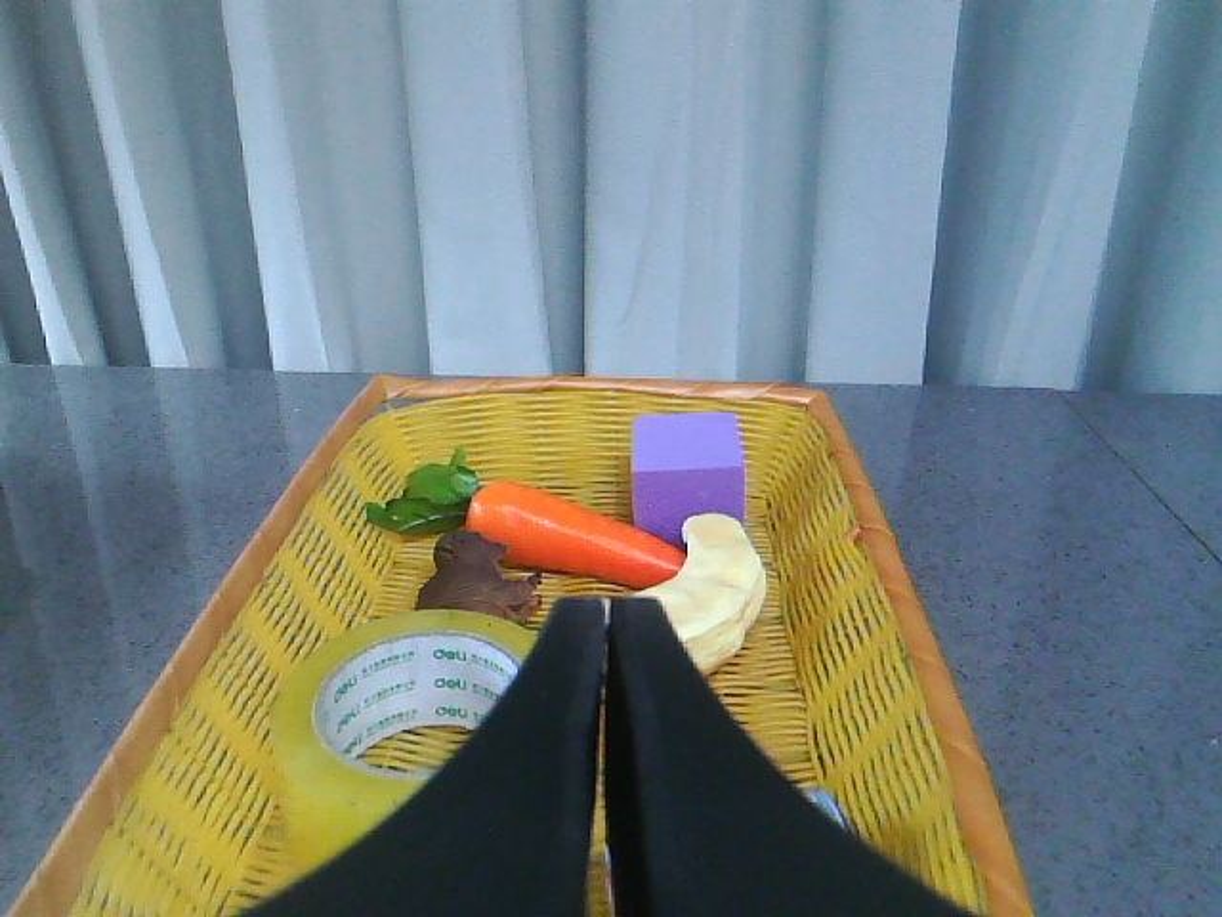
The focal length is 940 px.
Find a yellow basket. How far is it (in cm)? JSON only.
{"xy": [837, 682], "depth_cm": 39.9}
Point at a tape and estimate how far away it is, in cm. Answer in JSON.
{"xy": [413, 669], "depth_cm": 39.2}
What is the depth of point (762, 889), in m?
0.06
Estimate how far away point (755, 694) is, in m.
0.42
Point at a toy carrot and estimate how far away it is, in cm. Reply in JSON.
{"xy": [548, 533], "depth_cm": 48.8}
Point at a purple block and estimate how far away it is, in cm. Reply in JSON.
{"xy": [690, 467], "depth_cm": 48.6}
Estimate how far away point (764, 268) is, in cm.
72.2
